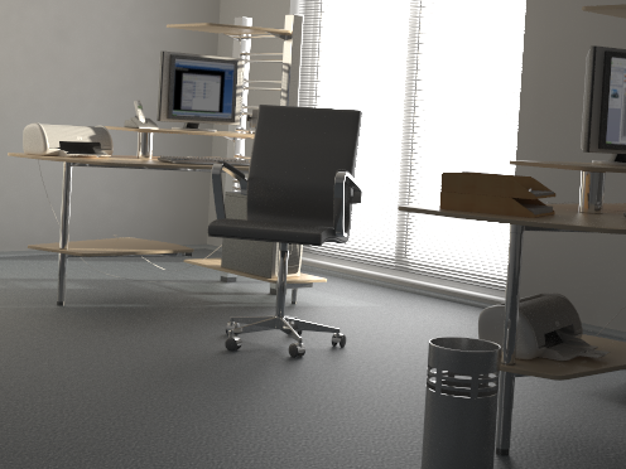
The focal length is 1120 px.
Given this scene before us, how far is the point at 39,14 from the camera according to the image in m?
7.15

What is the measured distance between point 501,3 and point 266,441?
3.53 meters

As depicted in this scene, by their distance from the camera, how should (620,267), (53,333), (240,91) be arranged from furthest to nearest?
1. (240,91)
2. (620,267)
3. (53,333)

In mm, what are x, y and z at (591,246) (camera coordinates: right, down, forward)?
(1419, 59, 5717)

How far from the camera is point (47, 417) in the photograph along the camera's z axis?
141 inches

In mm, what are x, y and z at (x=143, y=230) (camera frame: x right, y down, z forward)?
(-1189, -34, 7863)

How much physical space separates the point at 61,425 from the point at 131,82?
4.47m

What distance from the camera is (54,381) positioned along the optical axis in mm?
4062

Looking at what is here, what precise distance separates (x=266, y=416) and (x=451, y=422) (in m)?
0.78

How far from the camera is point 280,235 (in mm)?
4568

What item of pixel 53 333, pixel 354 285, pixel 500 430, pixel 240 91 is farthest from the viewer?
pixel 354 285

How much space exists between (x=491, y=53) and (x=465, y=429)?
348 centimetres

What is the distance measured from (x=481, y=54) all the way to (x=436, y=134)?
1.76ft

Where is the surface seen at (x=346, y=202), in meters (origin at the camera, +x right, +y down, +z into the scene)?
(0.15, -0.14, 4.99)

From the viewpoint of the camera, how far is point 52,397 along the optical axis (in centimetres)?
384

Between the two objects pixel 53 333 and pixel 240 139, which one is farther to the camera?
pixel 240 139

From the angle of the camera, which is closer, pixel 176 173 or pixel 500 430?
pixel 500 430

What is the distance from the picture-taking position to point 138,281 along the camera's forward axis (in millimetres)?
6468

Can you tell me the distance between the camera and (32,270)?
666 centimetres

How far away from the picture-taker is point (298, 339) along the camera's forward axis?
469cm

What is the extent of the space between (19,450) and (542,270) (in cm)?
343

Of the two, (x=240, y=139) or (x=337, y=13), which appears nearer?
(x=240, y=139)

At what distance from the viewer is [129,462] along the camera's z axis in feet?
10.5
